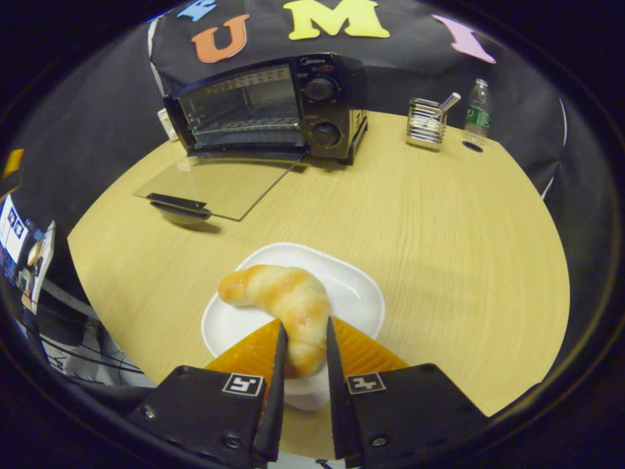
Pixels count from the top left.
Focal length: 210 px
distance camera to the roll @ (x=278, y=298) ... 13.7cm
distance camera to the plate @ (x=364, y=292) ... 17.6cm
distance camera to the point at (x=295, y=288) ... 13.9cm
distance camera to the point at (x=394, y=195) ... 25.8cm
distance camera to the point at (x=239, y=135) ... 32.1cm
